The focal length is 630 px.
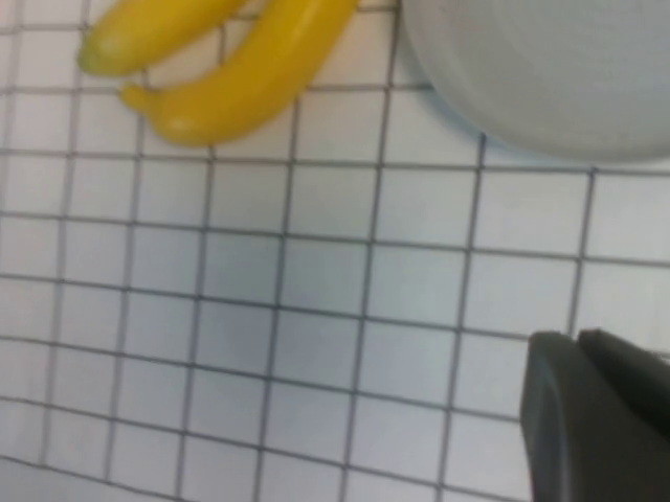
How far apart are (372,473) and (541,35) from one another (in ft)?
0.729

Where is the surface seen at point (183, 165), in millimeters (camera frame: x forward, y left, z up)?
(348, 81, 54)

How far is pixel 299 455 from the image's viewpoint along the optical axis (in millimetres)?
332

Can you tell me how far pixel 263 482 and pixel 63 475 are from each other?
0.435 ft

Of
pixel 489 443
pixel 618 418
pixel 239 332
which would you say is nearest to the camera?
pixel 618 418

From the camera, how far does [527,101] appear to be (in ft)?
0.939

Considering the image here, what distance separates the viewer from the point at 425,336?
30.7 cm

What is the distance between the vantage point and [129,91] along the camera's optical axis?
1.128 feet

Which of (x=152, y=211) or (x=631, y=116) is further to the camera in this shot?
(x=152, y=211)

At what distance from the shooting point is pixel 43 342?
0.385 m

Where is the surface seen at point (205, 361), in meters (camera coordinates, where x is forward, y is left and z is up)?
(0.348, 0.070, -0.053)

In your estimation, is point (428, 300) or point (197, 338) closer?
point (428, 300)

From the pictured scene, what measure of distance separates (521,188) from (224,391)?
0.187 m

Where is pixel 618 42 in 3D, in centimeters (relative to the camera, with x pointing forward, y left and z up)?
(27.4, -12.2, 9.5)

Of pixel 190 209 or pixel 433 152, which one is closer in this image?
pixel 433 152

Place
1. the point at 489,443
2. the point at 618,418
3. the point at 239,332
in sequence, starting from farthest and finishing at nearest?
the point at 239,332 → the point at 489,443 → the point at 618,418

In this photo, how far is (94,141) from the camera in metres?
0.367

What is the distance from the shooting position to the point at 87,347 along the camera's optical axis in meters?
0.374

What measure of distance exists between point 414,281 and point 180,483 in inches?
6.92

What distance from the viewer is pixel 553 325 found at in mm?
287

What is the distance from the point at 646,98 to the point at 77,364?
0.328m

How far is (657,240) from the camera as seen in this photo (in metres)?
0.271

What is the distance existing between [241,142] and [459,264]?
0.131 meters
